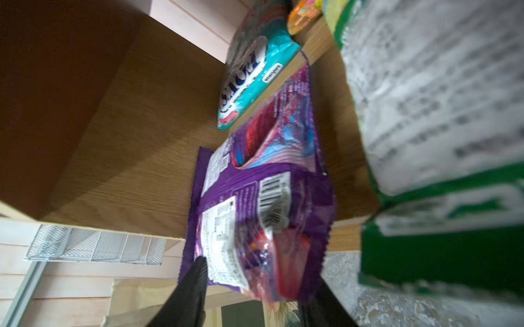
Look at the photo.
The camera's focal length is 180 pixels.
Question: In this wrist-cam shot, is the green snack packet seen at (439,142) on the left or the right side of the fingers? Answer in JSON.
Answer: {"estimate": "right"}

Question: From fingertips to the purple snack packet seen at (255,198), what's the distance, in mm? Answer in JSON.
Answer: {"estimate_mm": 34}

